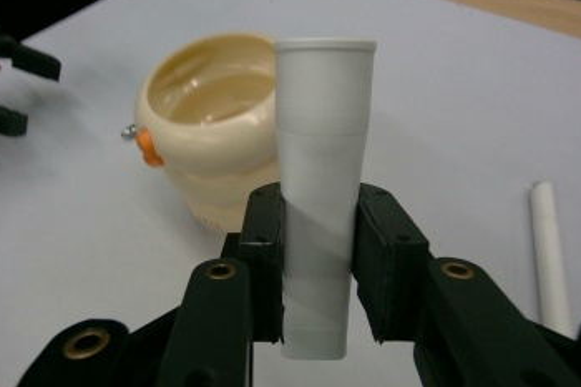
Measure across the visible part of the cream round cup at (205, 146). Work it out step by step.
True size ≈ 11.7 cm
Edge pixels: (203, 39), (208, 223)
Size in the image = √((208 - 203)² + (223 - 39)²) = 184 px
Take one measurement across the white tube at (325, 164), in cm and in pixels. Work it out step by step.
True size ≈ 7.9 cm
Edge pixels: (325, 39), (325, 359)
Size in the image = 359 - 39 = 320 px
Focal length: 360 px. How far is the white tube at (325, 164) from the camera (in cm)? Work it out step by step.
Distance = focal length · true size / size in the image = 360 · 7.9 / 320 = 8.9 cm
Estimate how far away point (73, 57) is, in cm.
42.4
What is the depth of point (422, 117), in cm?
29.1
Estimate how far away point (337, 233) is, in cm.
8.9
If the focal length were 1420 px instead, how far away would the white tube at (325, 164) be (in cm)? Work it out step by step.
Distance = focal length · true size / size in the image = 1420 · 7.9 / 320 = 35.1 cm
